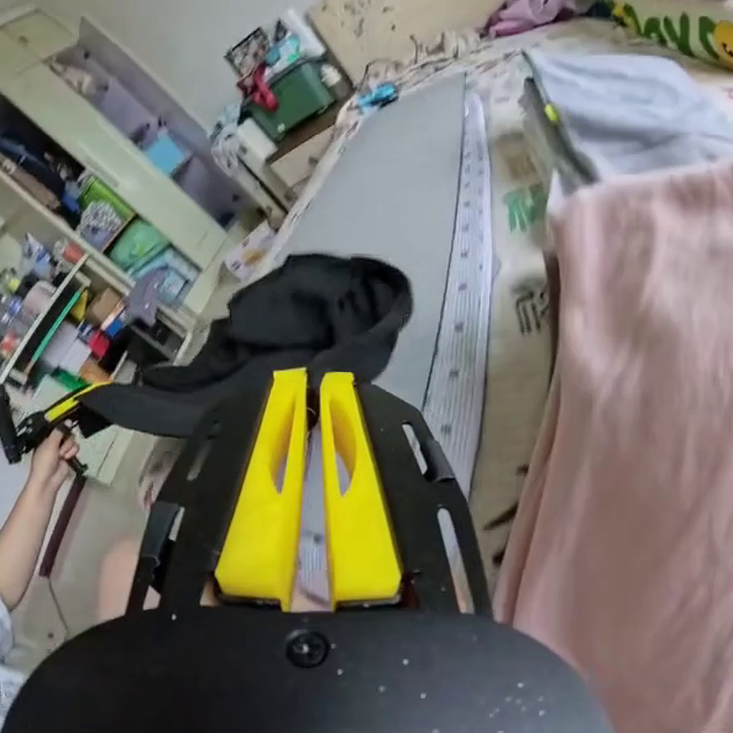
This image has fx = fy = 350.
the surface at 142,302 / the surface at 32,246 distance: 114 cm
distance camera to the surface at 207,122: 197 cm
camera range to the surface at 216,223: 245 cm
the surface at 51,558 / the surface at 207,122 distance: 343 cm
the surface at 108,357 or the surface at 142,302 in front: the surface at 142,302
